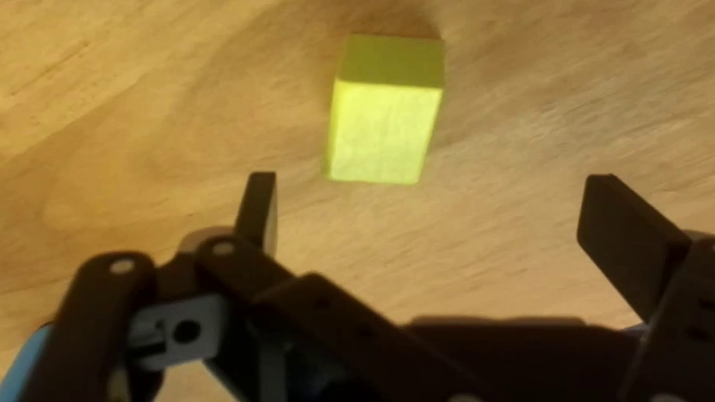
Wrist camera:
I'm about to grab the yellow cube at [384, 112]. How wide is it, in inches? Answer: around 1.1 inches
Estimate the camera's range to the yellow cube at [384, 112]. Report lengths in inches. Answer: around 6.0 inches
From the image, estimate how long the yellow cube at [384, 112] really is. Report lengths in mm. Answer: around 43 millimetres
